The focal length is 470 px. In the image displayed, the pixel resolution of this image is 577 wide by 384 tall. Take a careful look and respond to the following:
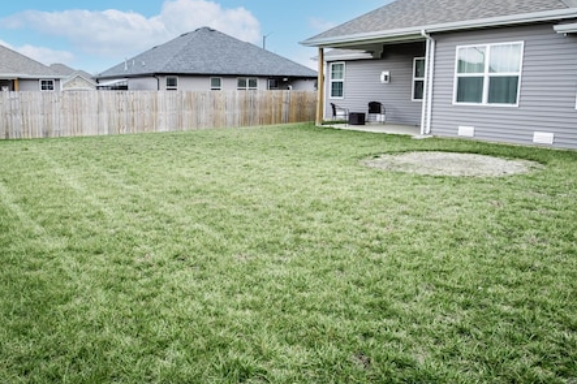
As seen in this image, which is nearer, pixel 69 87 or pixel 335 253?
pixel 335 253

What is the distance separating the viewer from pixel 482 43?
40.8ft

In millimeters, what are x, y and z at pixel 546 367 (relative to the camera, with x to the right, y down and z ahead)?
(1320, 907, 2626)

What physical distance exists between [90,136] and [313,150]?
8199mm

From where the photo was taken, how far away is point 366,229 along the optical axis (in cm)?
496

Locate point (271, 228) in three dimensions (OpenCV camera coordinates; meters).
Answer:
(-0.18, 0.38, 4.91)

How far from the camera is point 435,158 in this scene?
999 centimetres

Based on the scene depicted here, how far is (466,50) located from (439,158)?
439 cm

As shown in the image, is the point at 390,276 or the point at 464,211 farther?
the point at 464,211

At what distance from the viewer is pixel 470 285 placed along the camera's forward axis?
3.63 meters

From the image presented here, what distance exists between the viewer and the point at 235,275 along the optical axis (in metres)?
3.66

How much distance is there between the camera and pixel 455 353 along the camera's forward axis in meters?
2.72

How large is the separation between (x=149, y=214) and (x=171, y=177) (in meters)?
2.31

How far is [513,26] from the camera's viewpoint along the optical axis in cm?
1179

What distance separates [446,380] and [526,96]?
1094cm

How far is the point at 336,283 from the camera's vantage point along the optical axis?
3.58 m

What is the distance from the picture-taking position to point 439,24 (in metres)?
12.8

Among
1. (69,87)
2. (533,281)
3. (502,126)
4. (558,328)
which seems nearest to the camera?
(558,328)

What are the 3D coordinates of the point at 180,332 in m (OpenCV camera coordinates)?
(-0.64, 0.83, 2.77)

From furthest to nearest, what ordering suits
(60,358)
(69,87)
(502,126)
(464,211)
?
(69,87) > (502,126) > (464,211) > (60,358)

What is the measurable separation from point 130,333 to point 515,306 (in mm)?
2492

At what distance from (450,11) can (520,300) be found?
1176 cm

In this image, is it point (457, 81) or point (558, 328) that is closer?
point (558, 328)
